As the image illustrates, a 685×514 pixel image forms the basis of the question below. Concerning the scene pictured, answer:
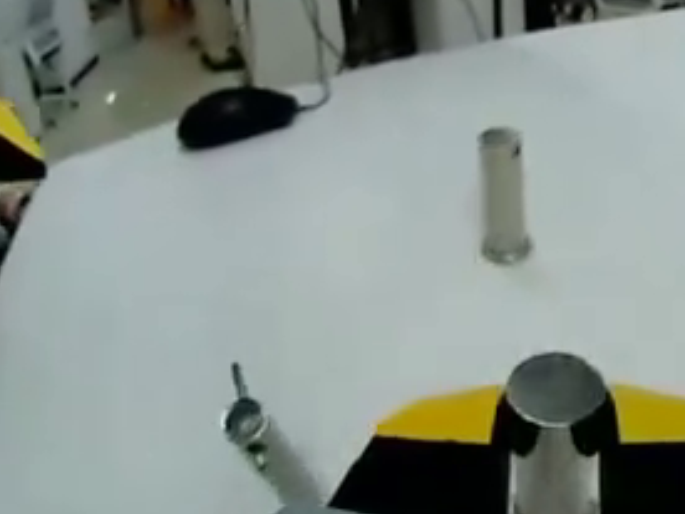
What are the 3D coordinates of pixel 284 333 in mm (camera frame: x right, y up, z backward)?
(-28, -36, -244)

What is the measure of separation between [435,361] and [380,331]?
0.031m

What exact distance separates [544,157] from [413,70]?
22.3 cm

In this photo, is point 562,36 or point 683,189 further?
point 562,36

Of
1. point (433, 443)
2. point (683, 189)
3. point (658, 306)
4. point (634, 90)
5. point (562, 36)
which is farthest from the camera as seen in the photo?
point (562, 36)

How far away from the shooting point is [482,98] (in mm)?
413

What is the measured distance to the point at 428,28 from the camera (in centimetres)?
196.3

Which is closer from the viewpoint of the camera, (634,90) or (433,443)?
(433,443)

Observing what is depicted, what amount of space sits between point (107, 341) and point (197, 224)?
0.346 ft

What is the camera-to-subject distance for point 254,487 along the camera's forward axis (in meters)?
0.183

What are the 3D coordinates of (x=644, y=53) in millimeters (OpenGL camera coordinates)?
(302, 208, -445)

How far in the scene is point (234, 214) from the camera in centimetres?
34.0

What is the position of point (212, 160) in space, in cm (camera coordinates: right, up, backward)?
(-10.8, 7.1, -41.4)

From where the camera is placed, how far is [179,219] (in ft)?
1.143

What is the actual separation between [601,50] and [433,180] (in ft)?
0.992

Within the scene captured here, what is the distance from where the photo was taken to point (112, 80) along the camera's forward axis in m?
3.887

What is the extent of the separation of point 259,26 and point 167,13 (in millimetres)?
3309

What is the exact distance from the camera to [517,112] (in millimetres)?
381

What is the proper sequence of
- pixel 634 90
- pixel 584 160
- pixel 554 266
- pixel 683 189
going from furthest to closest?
pixel 634 90, pixel 584 160, pixel 683 189, pixel 554 266

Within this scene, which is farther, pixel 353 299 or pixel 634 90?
pixel 634 90

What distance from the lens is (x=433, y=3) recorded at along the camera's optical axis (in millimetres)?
1842

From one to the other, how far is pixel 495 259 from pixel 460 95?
0.751 feet

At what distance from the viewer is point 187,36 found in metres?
4.629
